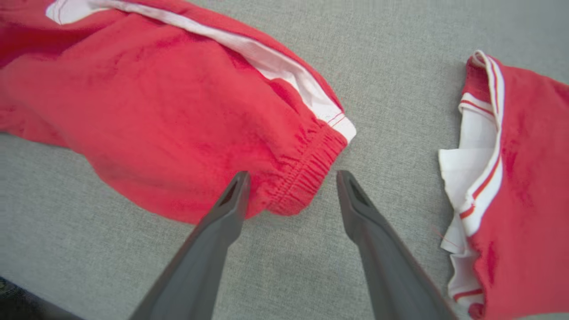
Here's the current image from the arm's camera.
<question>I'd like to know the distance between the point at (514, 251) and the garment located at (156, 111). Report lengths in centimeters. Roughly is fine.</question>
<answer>25</answer>
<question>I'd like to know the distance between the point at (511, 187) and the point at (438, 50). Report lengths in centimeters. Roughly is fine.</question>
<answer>14</answer>
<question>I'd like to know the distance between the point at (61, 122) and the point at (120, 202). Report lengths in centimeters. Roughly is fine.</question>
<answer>7</answer>
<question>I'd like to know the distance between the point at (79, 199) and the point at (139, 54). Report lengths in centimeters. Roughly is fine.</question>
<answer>12</answer>
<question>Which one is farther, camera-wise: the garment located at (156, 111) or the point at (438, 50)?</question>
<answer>point at (438, 50)</answer>
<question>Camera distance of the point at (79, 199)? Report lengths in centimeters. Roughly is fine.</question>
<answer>16</answer>
